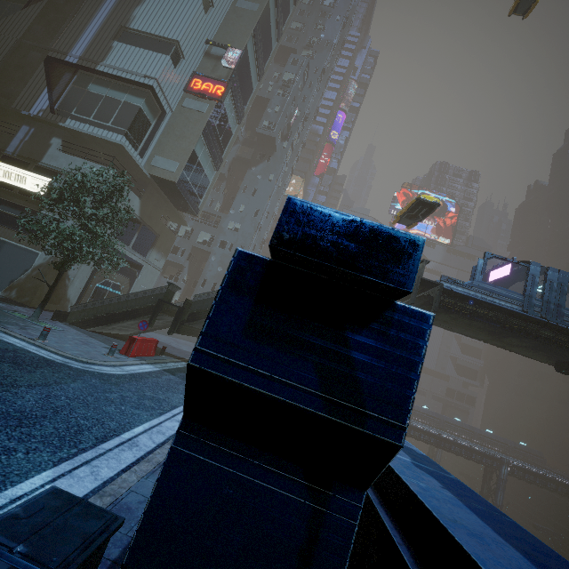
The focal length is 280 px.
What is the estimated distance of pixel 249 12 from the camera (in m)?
26.4

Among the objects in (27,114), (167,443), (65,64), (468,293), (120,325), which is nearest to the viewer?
(167,443)

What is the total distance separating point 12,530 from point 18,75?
32.1 metres

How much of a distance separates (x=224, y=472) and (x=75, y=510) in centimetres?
114

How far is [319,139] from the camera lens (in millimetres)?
75812

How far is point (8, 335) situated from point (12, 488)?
9.08 metres

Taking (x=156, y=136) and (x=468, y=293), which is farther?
(x=156, y=136)

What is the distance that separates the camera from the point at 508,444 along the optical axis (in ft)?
163

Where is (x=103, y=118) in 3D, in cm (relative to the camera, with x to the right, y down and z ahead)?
(-1334, -1223, 2098)

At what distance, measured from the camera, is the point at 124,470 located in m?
4.88

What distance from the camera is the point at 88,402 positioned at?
7000 mm

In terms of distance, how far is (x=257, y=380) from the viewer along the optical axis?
2203 millimetres

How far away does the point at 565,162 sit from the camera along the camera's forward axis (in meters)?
77.8

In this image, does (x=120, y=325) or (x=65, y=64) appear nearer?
(x=120, y=325)

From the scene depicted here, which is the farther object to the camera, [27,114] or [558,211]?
[558,211]

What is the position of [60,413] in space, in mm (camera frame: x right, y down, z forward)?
(-4676, 2705, 5949)

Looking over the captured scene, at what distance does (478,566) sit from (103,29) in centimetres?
3352

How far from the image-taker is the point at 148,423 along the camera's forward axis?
23.2 ft

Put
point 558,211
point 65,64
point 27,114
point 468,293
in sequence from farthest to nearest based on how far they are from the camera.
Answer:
point 558,211 → point 65,64 → point 27,114 → point 468,293

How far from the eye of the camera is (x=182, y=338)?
3475 centimetres

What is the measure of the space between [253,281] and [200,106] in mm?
27125

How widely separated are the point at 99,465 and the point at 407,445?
206 inches

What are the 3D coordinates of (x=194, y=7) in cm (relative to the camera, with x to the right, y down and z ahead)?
(-717, -2201, 2261)
